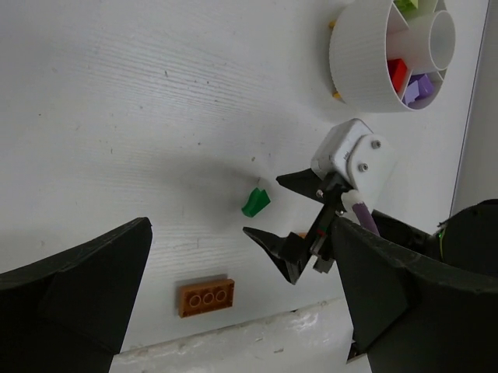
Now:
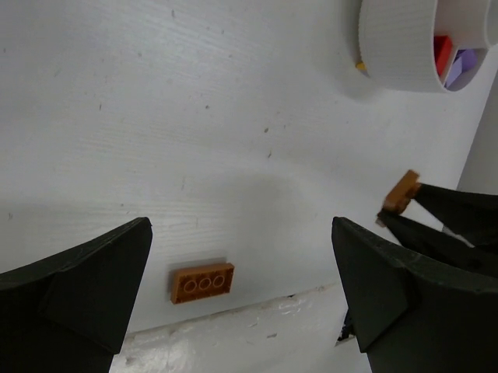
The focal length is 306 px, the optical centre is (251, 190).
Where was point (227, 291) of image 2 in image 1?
[230, 305]
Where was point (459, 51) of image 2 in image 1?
[416, 75]
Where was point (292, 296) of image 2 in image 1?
[294, 311]
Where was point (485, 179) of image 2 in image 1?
[480, 189]
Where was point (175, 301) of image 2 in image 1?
[182, 315]
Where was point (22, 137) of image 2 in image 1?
[51, 178]
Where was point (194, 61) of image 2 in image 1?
[185, 108]
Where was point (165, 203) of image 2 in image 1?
[168, 227]
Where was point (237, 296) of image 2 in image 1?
[241, 310]
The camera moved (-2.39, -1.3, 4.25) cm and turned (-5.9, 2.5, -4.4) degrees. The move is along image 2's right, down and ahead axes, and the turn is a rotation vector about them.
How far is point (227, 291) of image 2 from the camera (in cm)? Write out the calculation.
In image 1: (230, 305)
Lens distortion: small
With the camera's turn undone = (230, 305) rotated by (5.9, -2.5, 4.4) degrees = (210, 268)
Parallax in y = 268 − 291 = -23 px
Pixels from centre = 268 − 190 = 78 px
Depth = (focal length × move down − pixels from centre × move ahead) ÷ parallax = (306 × (-1.3) − 78 × 4.25) ÷ (-23) = (-397.8 − 331.5) ÷ (-23) = -729.3 ÷ (-23) = 31.7 cm
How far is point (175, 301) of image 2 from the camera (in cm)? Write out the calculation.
In image 1: (182, 315)
Lens distortion: small
With the camera's turn undone = (182, 315) rotated by (5.9, -2.5, 4.4) degrees = (162, 275)
Parallax in y = 275 − 301 = -26 px
Pixels from centre = 275 − 190 = 85 px
Depth = (focal length × move down − pixels from centre × move ahead) ÷ parallax = (306 × (-1.3) − 85 × 4.25) ÷ (-26) = (-397.8 − 361.25) ÷ (-26) = -759.05 ÷ (-26) = 29.2 cm
